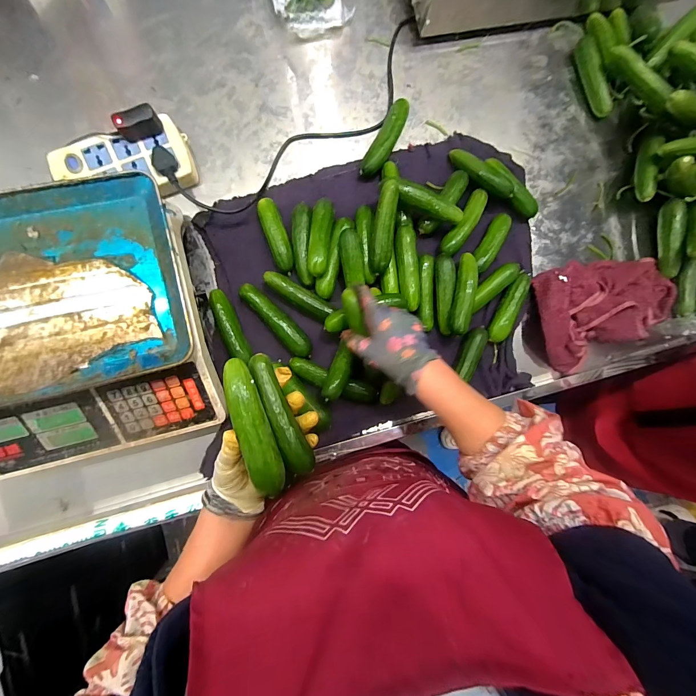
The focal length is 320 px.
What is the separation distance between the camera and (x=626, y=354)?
1.858 feet

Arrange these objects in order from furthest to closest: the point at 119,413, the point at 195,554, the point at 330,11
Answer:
the point at 330,11
the point at 119,413
the point at 195,554

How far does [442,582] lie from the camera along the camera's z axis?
195 mm

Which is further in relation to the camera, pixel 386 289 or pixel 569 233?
pixel 569 233

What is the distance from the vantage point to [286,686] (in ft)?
0.564

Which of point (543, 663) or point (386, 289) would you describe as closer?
point (543, 663)

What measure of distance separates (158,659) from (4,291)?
0.419 metres

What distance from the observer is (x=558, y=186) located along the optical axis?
0.563 meters

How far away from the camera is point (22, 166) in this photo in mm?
464

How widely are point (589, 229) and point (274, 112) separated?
56.3cm

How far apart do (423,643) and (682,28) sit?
919 millimetres

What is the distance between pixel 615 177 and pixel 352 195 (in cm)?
46.3

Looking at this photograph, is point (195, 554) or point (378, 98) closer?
point (195, 554)

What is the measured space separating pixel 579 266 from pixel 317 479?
0.516 m

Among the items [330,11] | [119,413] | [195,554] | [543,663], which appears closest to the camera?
[543,663]

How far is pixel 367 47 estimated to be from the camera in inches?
20.91

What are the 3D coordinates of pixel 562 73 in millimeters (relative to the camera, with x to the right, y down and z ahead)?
(378, -482, 568)

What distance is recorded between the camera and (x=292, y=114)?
1.697 feet

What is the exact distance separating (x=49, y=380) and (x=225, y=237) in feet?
0.934

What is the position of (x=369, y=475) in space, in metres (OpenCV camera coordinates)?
(0.023, 0.134, 0.340)

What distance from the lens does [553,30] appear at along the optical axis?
55.9cm

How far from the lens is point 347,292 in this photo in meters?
0.427

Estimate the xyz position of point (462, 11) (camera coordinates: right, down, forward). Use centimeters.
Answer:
(17.9, -52.4, 50.2)
